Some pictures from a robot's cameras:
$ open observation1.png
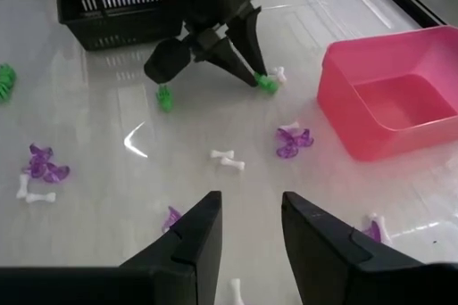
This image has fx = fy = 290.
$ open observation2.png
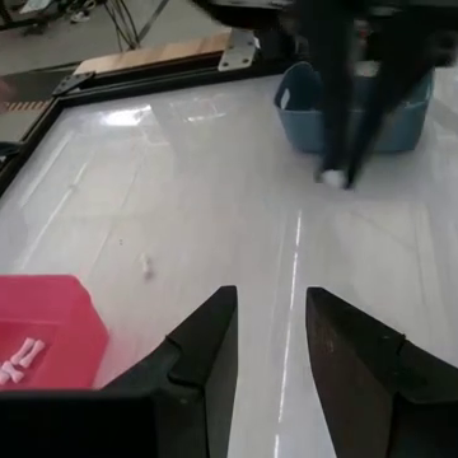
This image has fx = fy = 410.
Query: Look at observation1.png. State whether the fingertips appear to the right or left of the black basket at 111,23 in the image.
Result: right
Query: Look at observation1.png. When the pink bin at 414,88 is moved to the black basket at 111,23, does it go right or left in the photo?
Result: left
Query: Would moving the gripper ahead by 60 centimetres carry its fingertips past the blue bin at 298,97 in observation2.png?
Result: Yes.
